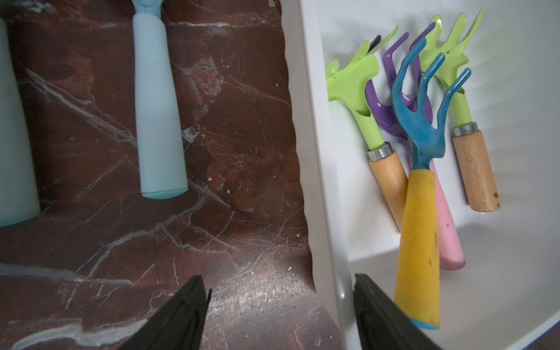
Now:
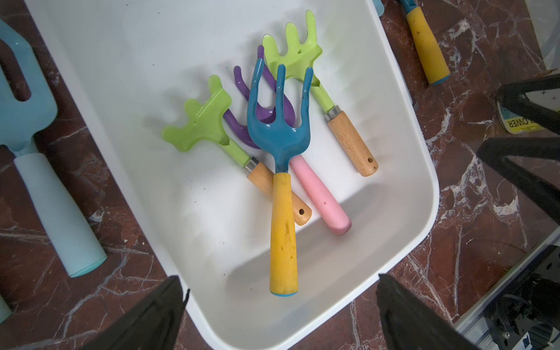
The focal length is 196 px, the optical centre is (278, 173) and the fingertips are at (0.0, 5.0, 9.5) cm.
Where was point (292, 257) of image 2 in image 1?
[438, 278]
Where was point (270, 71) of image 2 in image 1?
[420, 58]
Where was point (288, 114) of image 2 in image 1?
[427, 110]
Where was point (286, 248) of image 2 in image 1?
[434, 264]
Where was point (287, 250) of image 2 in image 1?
[435, 268]
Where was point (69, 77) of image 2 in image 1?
out of view
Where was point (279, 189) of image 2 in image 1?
[426, 188]
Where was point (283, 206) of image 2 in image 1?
[431, 211]
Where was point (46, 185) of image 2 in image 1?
[159, 67]
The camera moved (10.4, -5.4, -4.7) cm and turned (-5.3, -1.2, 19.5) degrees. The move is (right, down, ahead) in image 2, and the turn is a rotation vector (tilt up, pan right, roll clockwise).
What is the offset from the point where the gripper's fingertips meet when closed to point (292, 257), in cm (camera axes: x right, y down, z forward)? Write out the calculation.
In image 1: (438, 278)
Lens distortion: small
Corrected for the turn = (438, 278) rotated by (5.3, 1.2, -19.5) degrees = (463, 200)
Shift in x = 463 − 292 = 171 px
Pixels from centre = 463 − 278 = 185 px
Depth = (focal length × move right − pixels from centre × move ahead) / shift = (196 × 10.4 − 185 × (-4.7)) / 171 = (2038.4 − (-869.5)) / 171 = 2907.9 / 171 = 17.0 cm
Right of the camera ≈ 1.1 cm
Down from the camera ≈ 6.7 cm
From the fingertips = (right, down, depth) − fingertips = (1.1, 6.7, 17.0) − (0.0, 5.0, 9.5) = (1.1, 1.7, 7.5) cm
Is that point where the fingertips would close? no
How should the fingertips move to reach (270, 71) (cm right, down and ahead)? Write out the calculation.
In image 1: (420, 58)
Lens distortion: small
Corrected for the turn = (420, 58) rotated by (5.3, 1.2, -19.5) degrees = (383, -16)
Shift in x = 383 − 270 = 113 px
Pixels from centre = 383 − 278 = 105 px
Depth = (focal length × move right − pixels from centre × move ahead) / shift = (196 × 10.4 − 105 × (-4.7)) / 113 = (2038.4 − (-493.5)) / 113 = 2531.9 / 113 = 22.4 cm
Right of the camera ≈ -1.0 cm
Down from the camera ≈ -11.0 cm
From the fingertips = (right, down, depth) − fingertips = (-1.0, -11.0, 22.4) − (0.0, 5.0, 9.5) = (-1.0, -16.0, 12.9) cm
Is that point where the fingertips would close? no
